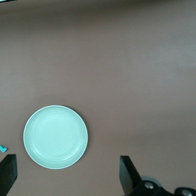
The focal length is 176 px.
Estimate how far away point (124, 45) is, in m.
0.559
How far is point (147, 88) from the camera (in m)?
0.561
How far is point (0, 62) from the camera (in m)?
0.561
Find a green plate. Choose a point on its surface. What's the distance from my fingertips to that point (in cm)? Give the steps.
Where the fingertips would meet: pixel (69, 159), depth ≈ 16.4 cm
Green plate: pixel (55, 136), depth ≈ 56.1 cm
Ahead = object depth - fingertip depth = 56.1 - 16.4 = 39.7 cm
Right of the fingertips ≈ -7.2 cm
Down from the fingertips ≈ 7.1 cm
Distance = sqrt(ahead^2 + right^2 + down^2) = sqrt(39.7^2 + (-7.2)^2 + 7.1^2) = 41.0 cm
